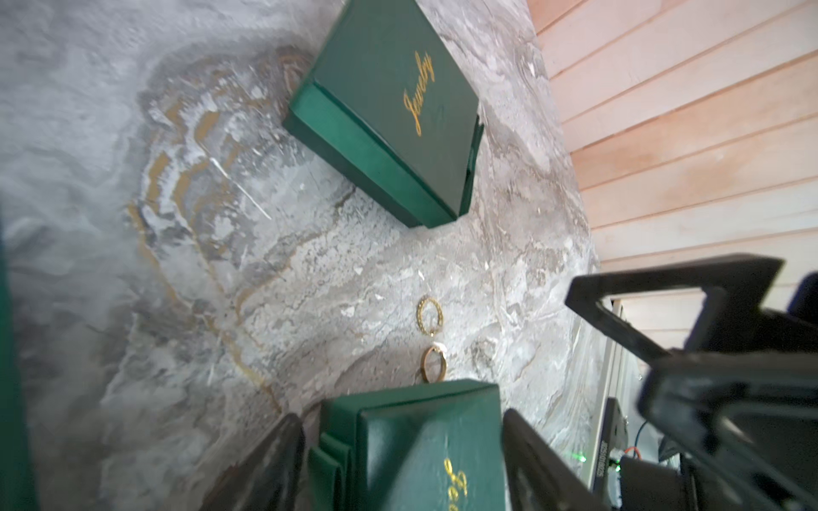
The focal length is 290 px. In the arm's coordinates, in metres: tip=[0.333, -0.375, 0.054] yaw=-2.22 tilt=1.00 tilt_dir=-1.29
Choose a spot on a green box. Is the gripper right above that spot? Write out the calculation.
Green box: pixel (412, 447)
Where the gripper would land: (401, 423)
Gap right in the picture ≈ 0.004 m
Gap up in the picture ≈ -0.007 m
Picture right, in the arm's axes = (cos(yaw), sin(yaw)) = (cos(-2.22), sin(-2.22)) = (-0.605, -0.797)
Picture up, in the arm's axes = (-sin(yaw), cos(yaw)) = (0.797, -0.605)
Move = gap right × picture right + gap up × picture up = 0.004 × (-0.605, -0.797) + (-0.007) × (0.797, -0.605) = (-0.008, 0.001) m
New position = tip + move = (0.333, -0.375) + (-0.008, 0.001) = (0.325, -0.374) m
Distance to move = √((-0.008)² + 0.001²) = 0.008 m
Lined up (within 0.02 m)? 0.008 < 0.02, so yes
